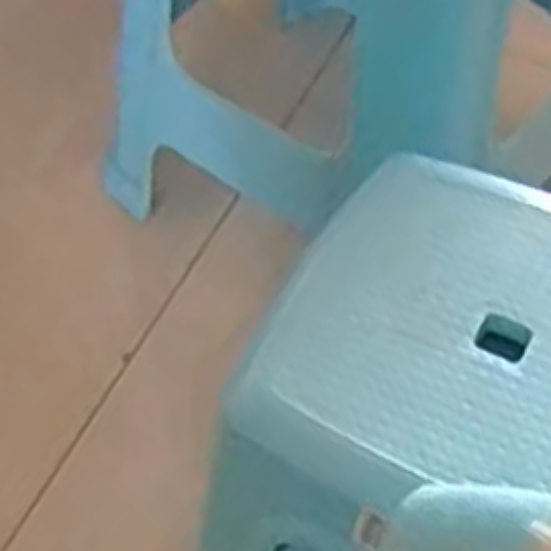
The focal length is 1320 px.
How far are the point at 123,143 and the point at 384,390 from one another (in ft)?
1.689

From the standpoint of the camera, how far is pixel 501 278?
72.6 cm

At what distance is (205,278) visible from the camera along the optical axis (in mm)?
1133

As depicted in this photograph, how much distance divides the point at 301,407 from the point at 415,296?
0.295 ft

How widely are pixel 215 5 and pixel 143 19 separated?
0.263 m

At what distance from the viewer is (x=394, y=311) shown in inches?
28.09

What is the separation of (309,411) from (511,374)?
4.19 inches

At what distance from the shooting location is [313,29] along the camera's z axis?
1.308m

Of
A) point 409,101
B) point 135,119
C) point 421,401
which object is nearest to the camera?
point 421,401

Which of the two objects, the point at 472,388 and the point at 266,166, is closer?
the point at 472,388

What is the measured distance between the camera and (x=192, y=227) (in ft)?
3.871

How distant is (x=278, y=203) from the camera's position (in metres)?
1.183

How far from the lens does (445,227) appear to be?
0.747 metres

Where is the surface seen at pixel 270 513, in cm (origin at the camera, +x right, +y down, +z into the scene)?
(-0.3, 12.4, 70.7)

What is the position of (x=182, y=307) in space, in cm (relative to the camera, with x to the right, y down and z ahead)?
(-7.8, 2.6, 111.0)

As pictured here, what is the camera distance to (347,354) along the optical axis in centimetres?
70.3

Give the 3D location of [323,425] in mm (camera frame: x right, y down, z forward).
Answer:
(24, 76, 684)

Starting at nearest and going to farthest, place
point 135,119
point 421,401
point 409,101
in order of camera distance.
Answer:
point 421,401
point 409,101
point 135,119

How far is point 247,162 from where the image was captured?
1.158 m

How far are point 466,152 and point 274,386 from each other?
298 millimetres

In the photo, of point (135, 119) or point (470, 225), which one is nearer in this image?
point (470, 225)

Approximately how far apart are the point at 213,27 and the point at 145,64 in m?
0.244

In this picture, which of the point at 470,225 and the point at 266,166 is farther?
the point at 266,166
